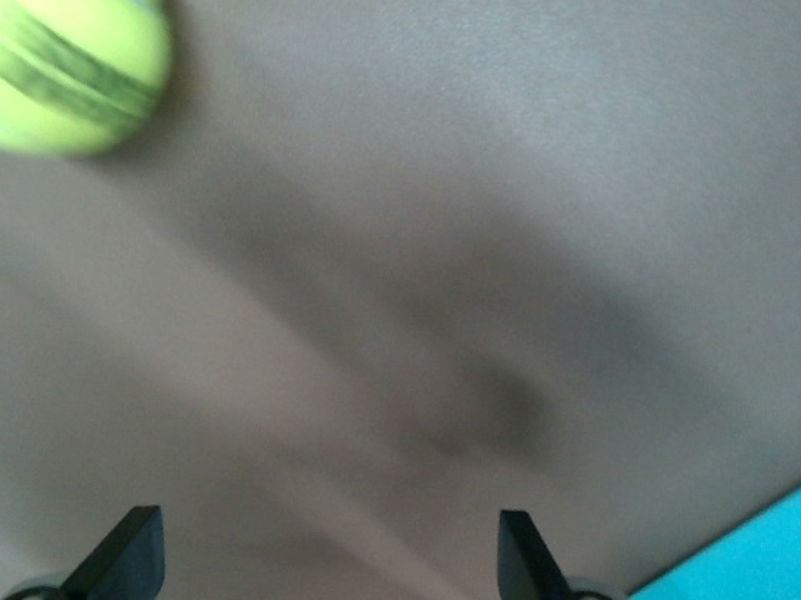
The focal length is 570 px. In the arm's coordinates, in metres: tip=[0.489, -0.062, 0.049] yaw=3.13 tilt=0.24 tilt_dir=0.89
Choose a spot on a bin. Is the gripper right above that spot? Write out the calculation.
Bin: at (767, 571)
Where the gripper would land: (364, 435)
Offset right in the picture ≈ 0.142 m
Offset up in the picture ≈ -0.038 m
Picture right, in the arm's axes = (cos(yaw), sin(yaw)) = (cos(3.13), sin(3.13)) = (-1.000, 0.012)
Picture up, in the arm's axes = (-sin(yaw), cos(yaw)) = (-0.012, -1.000)
Move = offset right * picture right + offset up * picture up = 0.142 * (-1.000, 0.012) + (-0.038) * (-0.012, -1.000) = (-0.142, 0.040) m
Target = tip + move = (0.489, -0.062) + (-0.142, 0.040) = (0.347, -0.022) m
Distance to move = sqrt((-0.142)^2 + 0.040^2) = 0.148 m
Lined up (within 0.02 m)? 0.148 >= 0.02, so no
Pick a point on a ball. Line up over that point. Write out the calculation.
Ball: at (39, 53)
Where the gripper would land: (364, 435)
Offset right in the picture ≈ -0.082 m
Offset up in the picture ≈ 0.129 m
Picture right, in the arm's axes = (cos(yaw), sin(yaw)) = (cos(3.13), sin(3.13)) = (-1.000, 0.012)
Picture up, in the arm's axes = (-sin(yaw), cos(yaw)) = (-0.012, -1.000)
Move = offset right * picture right + offset up * picture up = -0.082 * (-1.000, 0.012) + 0.129 * (-0.012, -1.000) = (0.080, -0.130) m
Target = tip + move = (0.489, -0.062) + (0.080, -0.130) = (0.569, -0.192) m
Distance to move = sqrt(0.080^2 + (-0.130)^2) = 0.153 m
Lined up already (within 0.02 m)? 0.153 >= 0.02, so no
